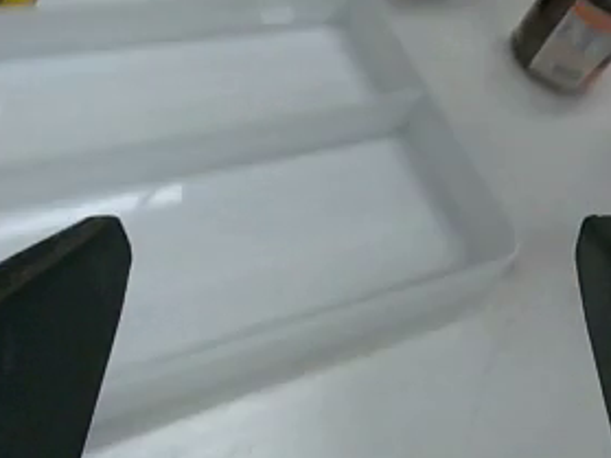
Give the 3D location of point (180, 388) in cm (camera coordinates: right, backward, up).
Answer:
(-4.8, -34.7, -6.2)

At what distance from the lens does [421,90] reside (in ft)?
1.429

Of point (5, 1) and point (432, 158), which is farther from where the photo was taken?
point (432, 158)

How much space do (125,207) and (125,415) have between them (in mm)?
93

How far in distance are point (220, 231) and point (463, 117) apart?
16.8 centimetres

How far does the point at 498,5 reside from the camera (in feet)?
1.790

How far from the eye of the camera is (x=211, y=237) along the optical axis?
1.284 ft

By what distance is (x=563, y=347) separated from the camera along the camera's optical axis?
1.378 ft

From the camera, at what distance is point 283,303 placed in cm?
38.7

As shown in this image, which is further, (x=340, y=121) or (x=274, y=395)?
(x=340, y=121)

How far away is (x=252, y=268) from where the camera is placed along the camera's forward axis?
1.282 feet

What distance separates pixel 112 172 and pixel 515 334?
0.204 metres

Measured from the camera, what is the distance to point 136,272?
0.373 m

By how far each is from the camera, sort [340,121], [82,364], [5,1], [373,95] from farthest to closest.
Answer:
[373,95], [340,121], [5,1], [82,364]

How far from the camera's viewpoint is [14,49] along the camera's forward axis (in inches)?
15.89

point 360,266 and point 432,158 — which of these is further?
point 432,158

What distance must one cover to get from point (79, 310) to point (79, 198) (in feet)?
0.839

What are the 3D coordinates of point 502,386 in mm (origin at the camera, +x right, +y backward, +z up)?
(92, -399, -73)

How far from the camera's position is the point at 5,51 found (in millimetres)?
403

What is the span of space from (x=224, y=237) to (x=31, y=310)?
27.7 centimetres

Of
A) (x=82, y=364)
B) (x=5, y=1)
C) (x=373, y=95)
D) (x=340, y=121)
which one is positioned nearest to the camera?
(x=82, y=364)

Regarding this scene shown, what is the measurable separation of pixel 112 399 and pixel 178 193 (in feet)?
0.347

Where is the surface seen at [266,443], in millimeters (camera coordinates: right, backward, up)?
(-15, -353, -85)
